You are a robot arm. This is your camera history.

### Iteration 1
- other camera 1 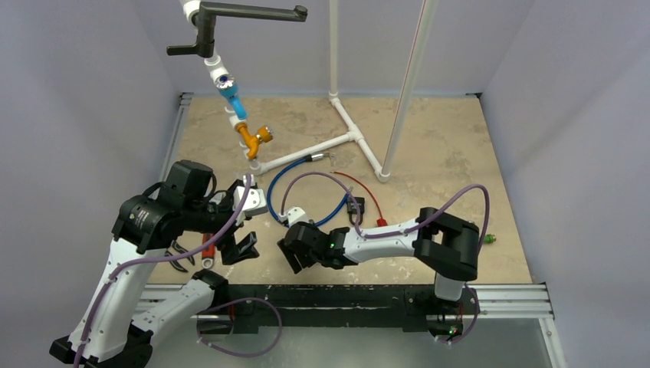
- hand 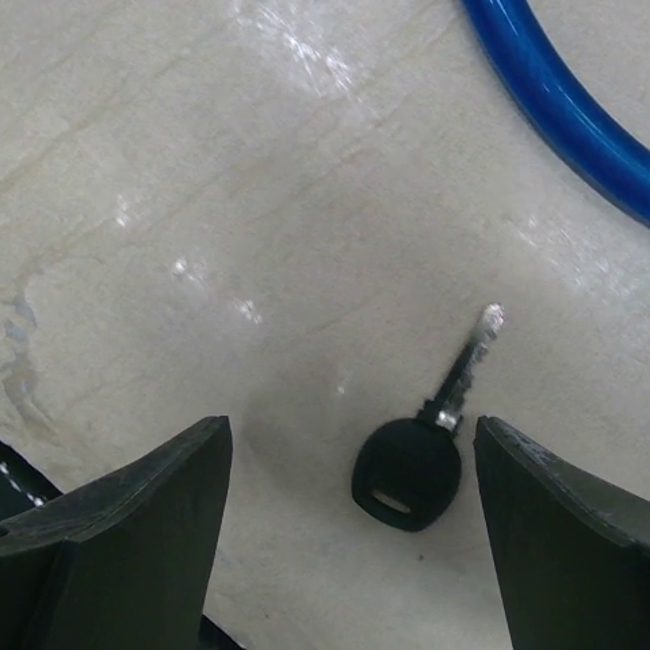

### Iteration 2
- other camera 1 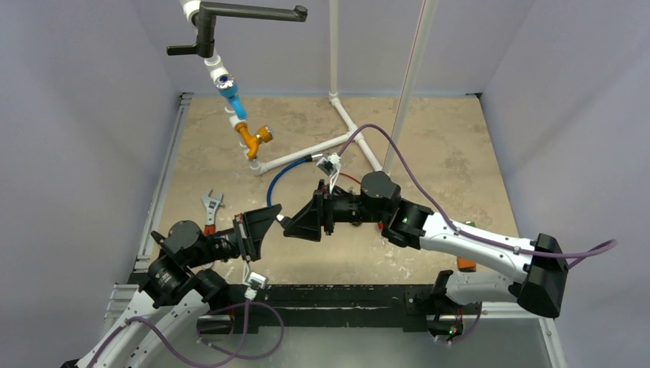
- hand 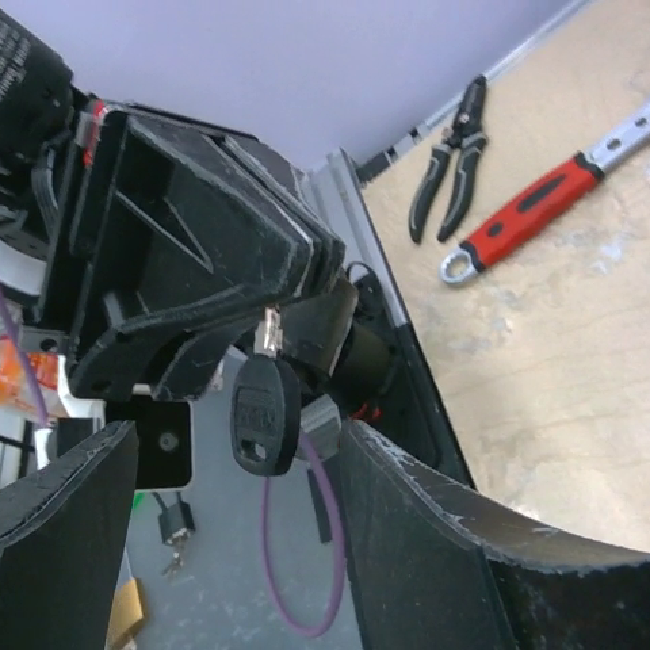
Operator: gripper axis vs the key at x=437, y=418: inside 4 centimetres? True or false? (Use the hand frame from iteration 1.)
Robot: True.
